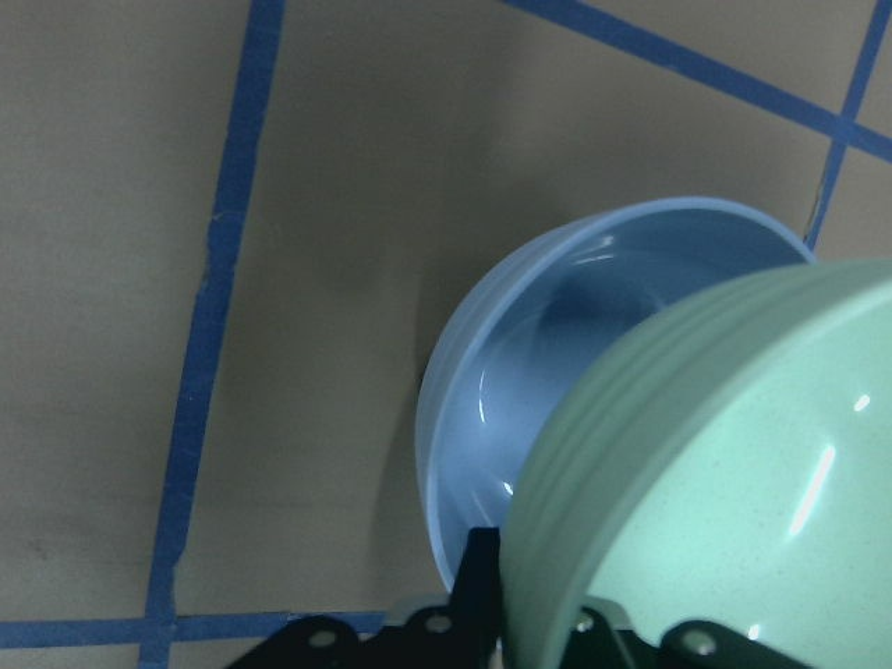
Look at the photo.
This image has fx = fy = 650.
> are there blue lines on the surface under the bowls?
yes, blue lines cross the surface.
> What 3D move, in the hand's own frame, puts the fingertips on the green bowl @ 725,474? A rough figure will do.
59 mm to the right, 21 mm up and 9 mm forward in the hand's frame.
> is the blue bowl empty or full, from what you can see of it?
the part of the blue bowl that's in view looks empty.
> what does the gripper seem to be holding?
it seems to be holding the pale green bowl by its rim.
